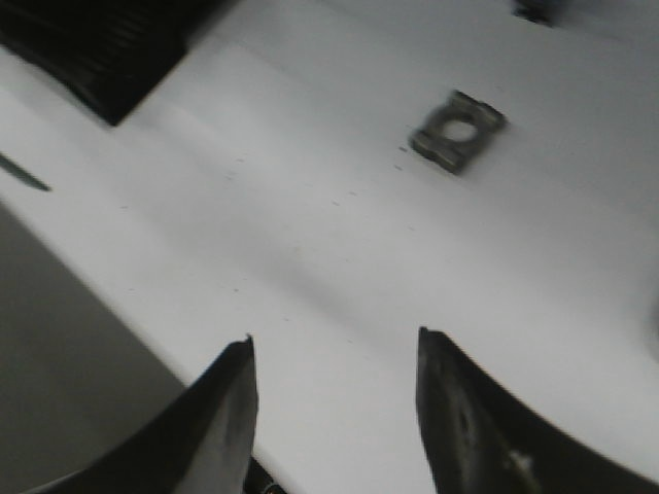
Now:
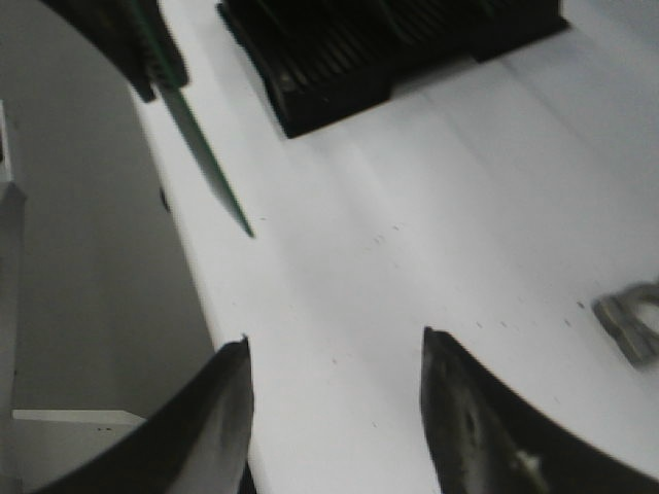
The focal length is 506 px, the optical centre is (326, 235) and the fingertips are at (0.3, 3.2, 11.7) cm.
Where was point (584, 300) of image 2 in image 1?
[403, 143]
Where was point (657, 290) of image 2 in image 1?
[452, 109]
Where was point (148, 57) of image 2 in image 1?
out of view
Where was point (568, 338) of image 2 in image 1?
[403, 178]
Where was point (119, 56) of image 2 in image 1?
out of view
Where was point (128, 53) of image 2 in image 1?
out of view
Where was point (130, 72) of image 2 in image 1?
out of view
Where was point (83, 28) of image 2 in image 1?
out of view
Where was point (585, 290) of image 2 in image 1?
[402, 135]
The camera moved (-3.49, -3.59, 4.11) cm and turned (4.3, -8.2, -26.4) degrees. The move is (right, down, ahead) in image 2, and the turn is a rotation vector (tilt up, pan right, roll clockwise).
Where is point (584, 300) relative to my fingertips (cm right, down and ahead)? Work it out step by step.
Match in image 1: (403, 143)
Lens distortion: small
Corrected for the turn = (403, 143) rotated by (-4.3, 8.2, 26.4) degrees = (502, 239)
Shift in x = 502 - 584 = -82 px
Pixels from centre = 502 - 326 = 176 px
Depth = (focal length · move right - pixels from centre · move ahead) / shift = (506 · (-3.49) - 176 · 4.11) / (-82) = (-1765.94 - 723.36) / (-82) = -2489.3 / (-82) = 30.4 cm
Right of the camera ≈ 15.3 cm
Down from the camera ≈ 3.9 cm
From the fingertips = (right, down, depth) - fingertips = (15.3, 3.9, 30.4) - (0.3, 3.2, 11.7) = (15.0, 0.7, 18.7) cm
Between the fingers? no
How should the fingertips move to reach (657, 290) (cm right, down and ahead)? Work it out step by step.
Match in image 1: (452, 109)
Lens distortion: small
Corrected for the turn = (452, 109) rotated by (-4.3, 8.2, 26.4) degrees = (565, 230)
Shift in x = 565 - 657 = -92 px
Pixels from centre = 565 - 326 = 239 px
Depth = (focal length · move right - pixels from centre · move ahead) / shift = (506 · (-3.49) - 239 · 4.11) / (-92) = (-1765.94 - 982.29) / (-92) = -2748.23 / (-92) = 29.9 cm
Right of the camera ≈ 19.3 cm
Down from the camera ≈ 3.2 cm
From the fingertips = (right, down, depth) - fingertips = (19.3, 3.2, 29.9) - (0.3, 3.2, 11.7) = (19.0, 0.0, 18.2) cm
Between the fingers? no
